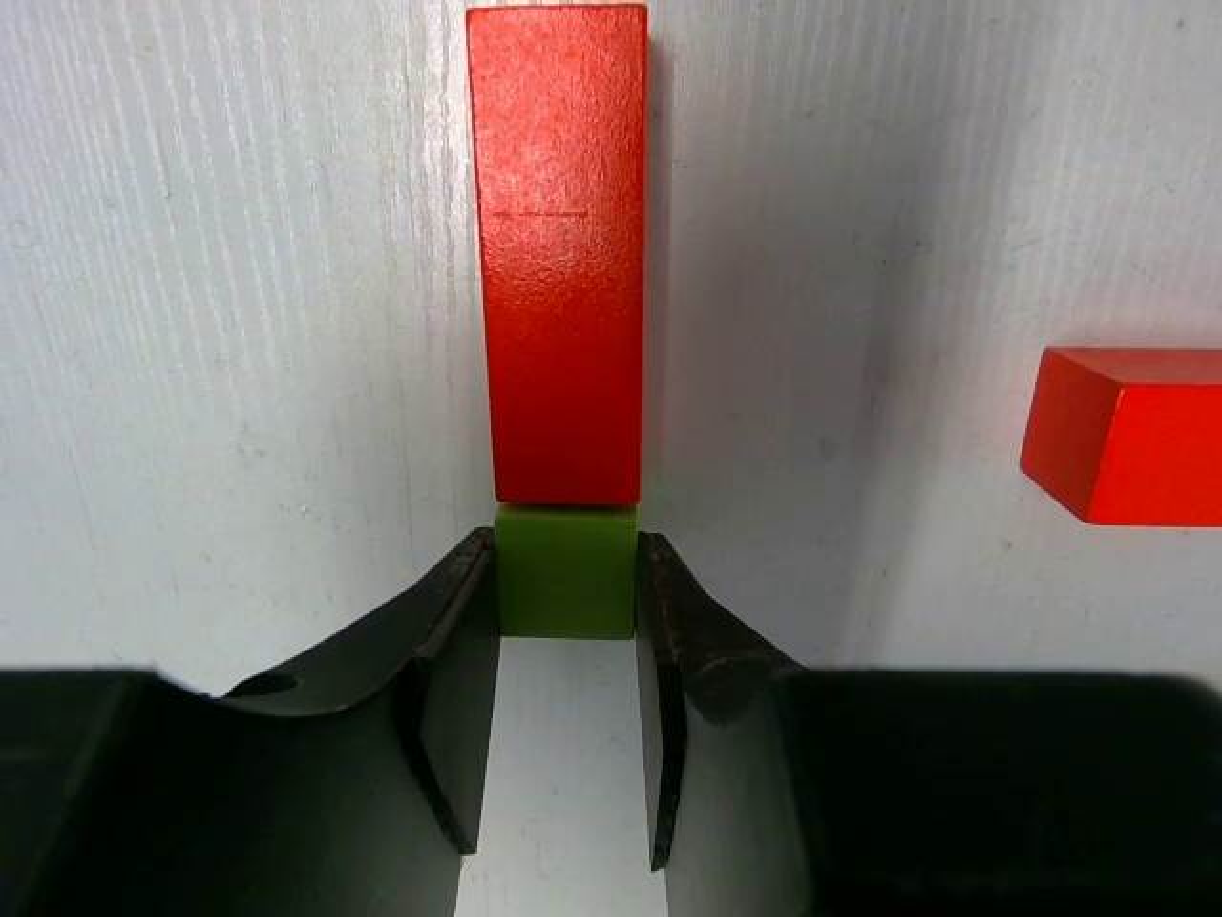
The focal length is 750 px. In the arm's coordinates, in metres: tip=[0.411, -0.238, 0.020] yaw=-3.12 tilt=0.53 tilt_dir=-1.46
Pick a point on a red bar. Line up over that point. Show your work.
Red bar: at (558, 71)
Spot straight below the gripper: (569, 550)
Error right in the image: about 0.002 m
Error up in the image: about 0.083 m
Image right, in the arm's axes = (cos(yaw), sin(yaw)) = (cos(-3.12), sin(-3.12)) = (-1.000, -0.022)
Image up, in the arm's axes = (-sin(yaw), cos(yaw)) = (0.022, -1.000)
Move = error right * image right + error up * image up = 0.002 * (-1.000, -0.022) + 0.083 * (0.022, -1.000) = (0.000, -0.083) m
New position = tip + move = (0.411, -0.238) + (0.000, -0.083) = (0.411, -0.321) m
Distance to move = sqrt(0.000^2 + (-0.083)^2) = 0.083 m
Lined up before the move (within 0.02 m)? 0.083 >= 0.02, so no
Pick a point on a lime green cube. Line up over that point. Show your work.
Lime green cube: at (566, 562)
Spot straight below the gripper: (569, 550)
Error right in the image: about 0.001 m
Error up in the image: about 0.006 m
Image right, in the arm's axes = (cos(yaw), sin(yaw)) = (cos(-3.12), sin(-3.12)) = (-1.000, -0.022)
Image up, in the arm's axes = (-sin(yaw), cos(yaw)) = (0.022, -1.000)
Move = error right * image right + error up * image up = 0.001 * (-1.000, -0.022) + 0.006 * (0.022, -1.000) = (-0.001, -0.006) m
New position = tip + move = (0.411, -0.238) + (-0.001, -0.006) = (0.410, -0.244) m
Distance to move = sqrt((-0.001)^2 + (-0.006)^2) = 0.006 m
Lined up before the move (within 0.02 m)? 0.006 < 0.02, so yes
